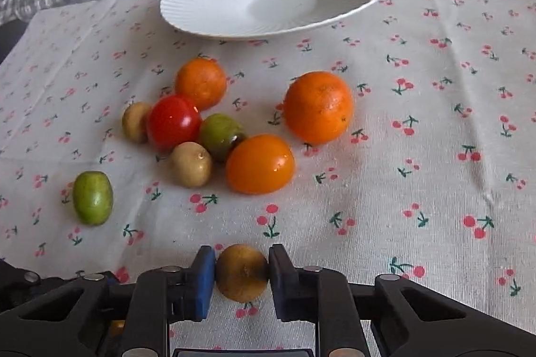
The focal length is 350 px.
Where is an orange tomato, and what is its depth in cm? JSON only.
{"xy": [260, 164], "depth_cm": 18.7}
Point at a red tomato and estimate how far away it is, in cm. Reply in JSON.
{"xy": [174, 121], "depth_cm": 22.0}
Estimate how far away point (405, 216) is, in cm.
16.7
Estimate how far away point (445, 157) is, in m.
0.181
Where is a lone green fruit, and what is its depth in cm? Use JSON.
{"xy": [92, 197], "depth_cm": 20.4}
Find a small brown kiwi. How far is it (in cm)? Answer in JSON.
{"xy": [242, 273], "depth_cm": 13.9}
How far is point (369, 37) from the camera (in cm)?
26.0
